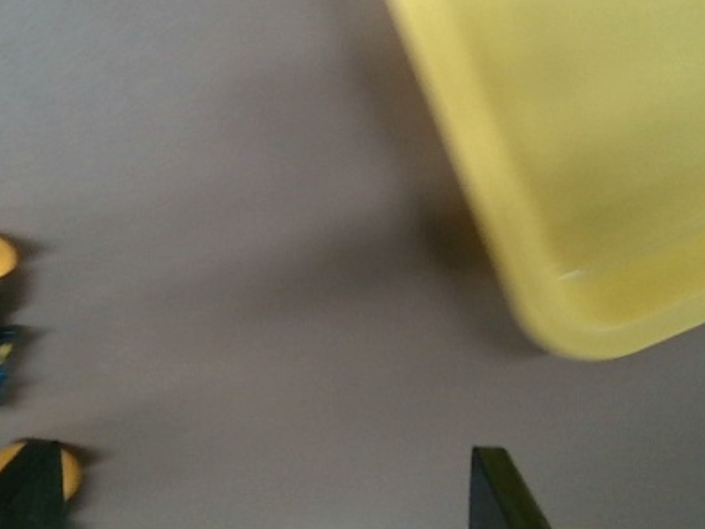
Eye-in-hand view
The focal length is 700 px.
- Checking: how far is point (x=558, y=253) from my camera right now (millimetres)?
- 291 mm
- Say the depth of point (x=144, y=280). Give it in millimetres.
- 279 mm
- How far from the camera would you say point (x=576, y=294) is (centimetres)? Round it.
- 28 cm
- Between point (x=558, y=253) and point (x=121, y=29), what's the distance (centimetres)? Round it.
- 19 cm
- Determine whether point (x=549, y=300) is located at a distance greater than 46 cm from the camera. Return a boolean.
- false
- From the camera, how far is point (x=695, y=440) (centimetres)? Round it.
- 33 cm
